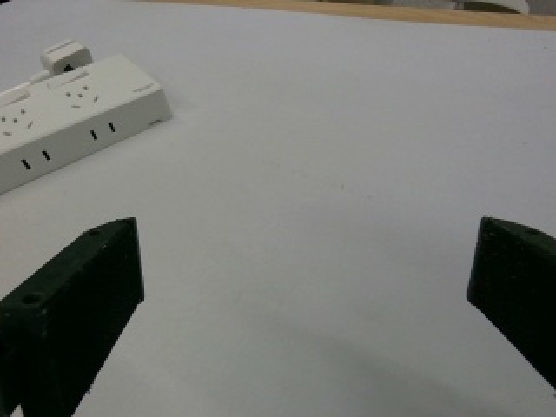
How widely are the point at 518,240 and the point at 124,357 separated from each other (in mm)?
140

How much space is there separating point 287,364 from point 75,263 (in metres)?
0.094

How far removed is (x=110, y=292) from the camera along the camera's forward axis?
7.7 cm

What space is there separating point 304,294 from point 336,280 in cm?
1.5

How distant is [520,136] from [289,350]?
0.182 meters

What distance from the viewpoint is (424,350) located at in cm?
13.8

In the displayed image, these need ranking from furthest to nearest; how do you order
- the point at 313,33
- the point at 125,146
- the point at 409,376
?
the point at 313,33, the point at 125,146, the point at 409,376

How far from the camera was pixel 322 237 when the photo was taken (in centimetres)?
18.1

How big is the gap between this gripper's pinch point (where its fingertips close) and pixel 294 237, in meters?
0.070

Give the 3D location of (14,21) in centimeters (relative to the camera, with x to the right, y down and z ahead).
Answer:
(-35.4, -25.1, 49.6)

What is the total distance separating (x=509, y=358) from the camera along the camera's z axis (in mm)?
133

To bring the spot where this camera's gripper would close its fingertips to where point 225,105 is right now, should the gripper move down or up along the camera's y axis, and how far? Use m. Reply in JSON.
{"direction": "up", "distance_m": 0.083}

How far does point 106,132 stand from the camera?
0.815 ft

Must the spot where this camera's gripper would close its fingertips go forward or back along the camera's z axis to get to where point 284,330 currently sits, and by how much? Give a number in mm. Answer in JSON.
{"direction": "forward", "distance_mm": 36}

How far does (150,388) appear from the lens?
13.8 centimetres

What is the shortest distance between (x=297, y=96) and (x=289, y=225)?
12.6 centimetres

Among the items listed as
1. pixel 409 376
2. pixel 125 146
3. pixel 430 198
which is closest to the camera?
pixel 409 376

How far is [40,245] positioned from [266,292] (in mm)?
125

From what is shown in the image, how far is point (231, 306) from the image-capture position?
6.25 inches

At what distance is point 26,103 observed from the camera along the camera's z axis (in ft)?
0.848

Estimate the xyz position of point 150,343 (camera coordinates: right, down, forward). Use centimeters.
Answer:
(-5.1, 5.4, 15.1)

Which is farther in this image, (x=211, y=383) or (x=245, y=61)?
(x=245, y=61)

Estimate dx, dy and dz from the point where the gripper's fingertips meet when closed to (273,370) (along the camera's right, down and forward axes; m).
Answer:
(-0.008, 0.053, 0.026)

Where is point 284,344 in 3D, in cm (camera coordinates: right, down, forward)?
(0.2, 5.2, 14.5)

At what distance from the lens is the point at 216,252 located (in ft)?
0.591

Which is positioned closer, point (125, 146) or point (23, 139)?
point (23, 139)

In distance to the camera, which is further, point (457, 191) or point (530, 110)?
point (530, 110)
